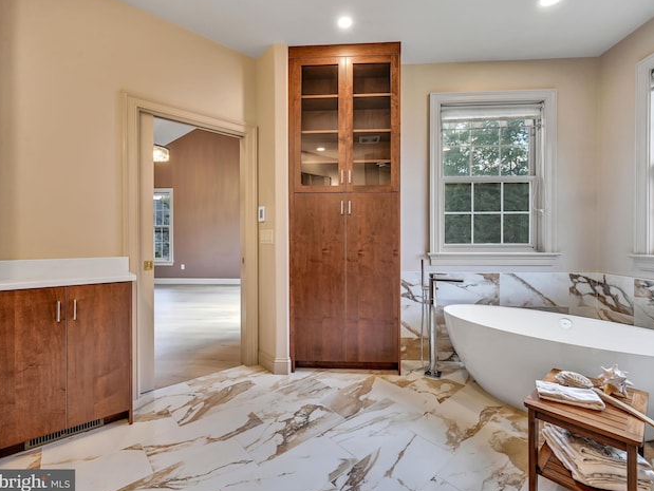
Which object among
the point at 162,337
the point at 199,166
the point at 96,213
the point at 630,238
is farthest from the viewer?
the point at 199,166

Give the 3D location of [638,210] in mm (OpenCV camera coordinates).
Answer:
(2394, -269, 2385)

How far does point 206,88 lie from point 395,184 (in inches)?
67.4

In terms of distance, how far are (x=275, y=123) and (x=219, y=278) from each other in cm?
552

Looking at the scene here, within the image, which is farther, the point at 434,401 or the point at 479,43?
the point at 479,43

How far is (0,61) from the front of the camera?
1751 mm

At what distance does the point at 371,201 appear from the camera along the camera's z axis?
2.61 metres

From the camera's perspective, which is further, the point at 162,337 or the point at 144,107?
the point at 162,337

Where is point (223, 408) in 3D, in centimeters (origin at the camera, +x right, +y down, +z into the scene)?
(-69, 109, 212)

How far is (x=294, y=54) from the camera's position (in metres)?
2.63

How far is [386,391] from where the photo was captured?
2.33 metres

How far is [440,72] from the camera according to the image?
2858mm

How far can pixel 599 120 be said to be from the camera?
2.71 m

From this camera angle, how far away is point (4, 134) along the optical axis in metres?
1.76

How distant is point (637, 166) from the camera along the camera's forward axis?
7.83ft

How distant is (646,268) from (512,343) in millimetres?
1358

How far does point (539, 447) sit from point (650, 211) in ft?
6.68

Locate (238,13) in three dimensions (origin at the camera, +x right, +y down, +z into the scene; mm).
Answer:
(-627, -1646, 2219)

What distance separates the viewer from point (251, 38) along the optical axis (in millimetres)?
2504

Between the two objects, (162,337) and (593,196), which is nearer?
(593,196)

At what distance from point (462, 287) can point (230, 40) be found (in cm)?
288

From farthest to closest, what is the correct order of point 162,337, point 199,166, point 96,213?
point 199,166
point 162,337
point 96,213

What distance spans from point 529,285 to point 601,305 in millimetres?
570
